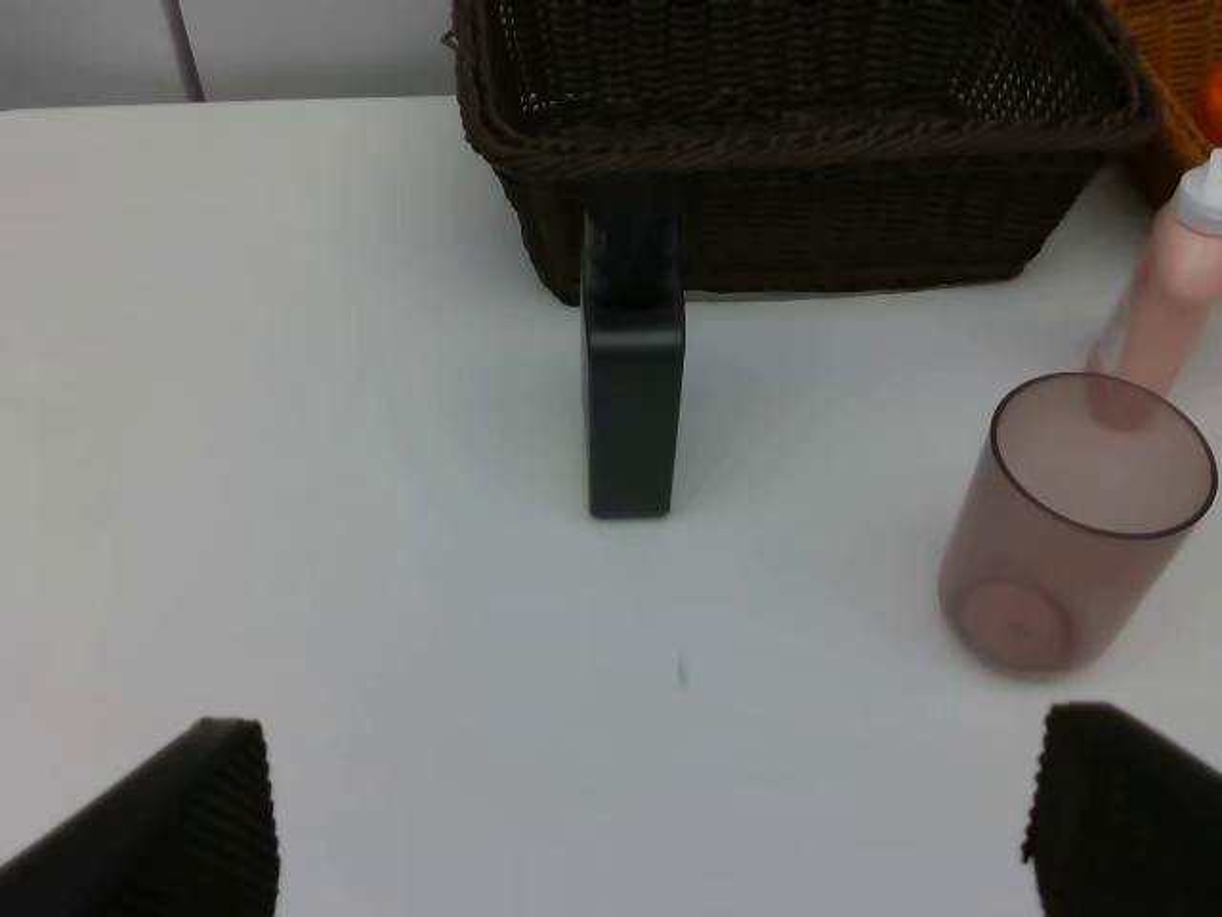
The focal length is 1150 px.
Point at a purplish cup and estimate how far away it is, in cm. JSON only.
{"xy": [1074, 526], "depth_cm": 35.1}
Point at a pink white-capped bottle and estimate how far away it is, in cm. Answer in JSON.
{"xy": [1163, 308], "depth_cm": 45.1}
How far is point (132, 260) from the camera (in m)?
0.55
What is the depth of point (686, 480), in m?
0.48
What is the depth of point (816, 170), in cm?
47.5
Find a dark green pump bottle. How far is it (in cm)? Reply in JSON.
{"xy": [631, 392], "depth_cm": 40.2}
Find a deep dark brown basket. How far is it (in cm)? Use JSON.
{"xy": [802, 191], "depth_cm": 48.5}
